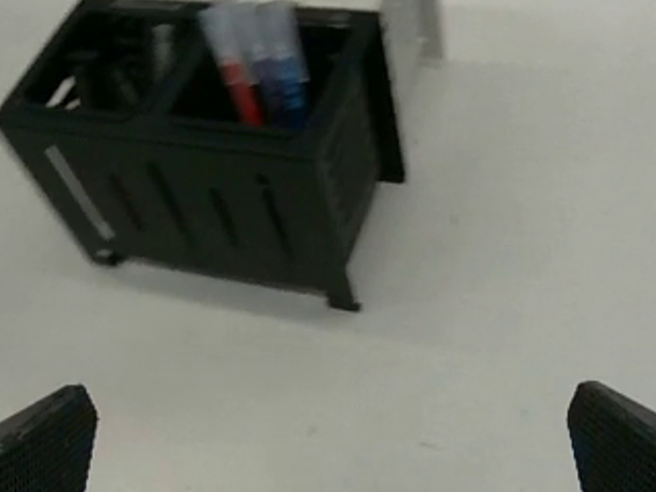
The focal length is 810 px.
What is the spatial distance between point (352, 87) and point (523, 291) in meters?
0.15

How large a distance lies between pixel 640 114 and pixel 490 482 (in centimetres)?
26.8

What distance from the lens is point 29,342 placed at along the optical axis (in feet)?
1.65

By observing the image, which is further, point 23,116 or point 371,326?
point 371,326

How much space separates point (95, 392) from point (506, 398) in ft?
0.77

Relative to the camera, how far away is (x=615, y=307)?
17.35 inches

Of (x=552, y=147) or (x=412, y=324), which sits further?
(x=552, y=147)

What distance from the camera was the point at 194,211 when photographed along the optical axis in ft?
1.43

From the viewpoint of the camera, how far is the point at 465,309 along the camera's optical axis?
1.505ft

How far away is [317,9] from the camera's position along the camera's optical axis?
43.6 cm

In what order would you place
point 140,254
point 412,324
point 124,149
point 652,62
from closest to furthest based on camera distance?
point 124,149 < point 412,324 < point 140,254 < point 652,62

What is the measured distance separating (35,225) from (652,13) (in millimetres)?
458

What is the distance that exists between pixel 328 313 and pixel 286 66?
14.2cm

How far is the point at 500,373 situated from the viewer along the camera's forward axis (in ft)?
1.41

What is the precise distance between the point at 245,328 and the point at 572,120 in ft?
0.82

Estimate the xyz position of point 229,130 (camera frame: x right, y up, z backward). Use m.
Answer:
(-0.047, 0.054, -0.389)

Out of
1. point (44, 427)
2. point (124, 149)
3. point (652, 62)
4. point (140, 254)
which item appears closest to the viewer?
point (44, 427)

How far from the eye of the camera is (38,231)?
0.56 metres

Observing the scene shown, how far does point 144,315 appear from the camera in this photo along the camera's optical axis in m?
0.50

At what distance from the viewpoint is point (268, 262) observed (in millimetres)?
455

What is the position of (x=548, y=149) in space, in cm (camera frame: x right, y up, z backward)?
(14.0, 6.1, -51.9)

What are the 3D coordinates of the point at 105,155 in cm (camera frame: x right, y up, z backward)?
(-11.4, 4.6, -42.1)

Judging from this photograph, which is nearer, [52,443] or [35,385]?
[52,443]
